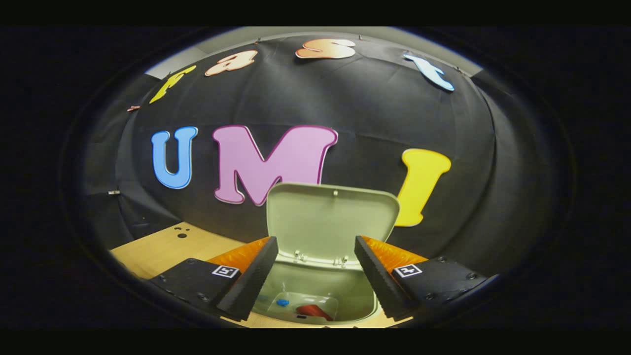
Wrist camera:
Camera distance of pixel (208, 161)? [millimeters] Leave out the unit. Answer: 415
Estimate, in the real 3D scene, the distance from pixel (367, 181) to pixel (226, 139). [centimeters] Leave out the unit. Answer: 41.6
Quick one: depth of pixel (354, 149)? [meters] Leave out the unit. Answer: 0.364
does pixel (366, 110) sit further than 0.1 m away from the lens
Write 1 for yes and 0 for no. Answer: 1
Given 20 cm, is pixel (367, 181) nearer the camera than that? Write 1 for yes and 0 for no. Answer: 0
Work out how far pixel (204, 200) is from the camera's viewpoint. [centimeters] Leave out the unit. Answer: 47.7
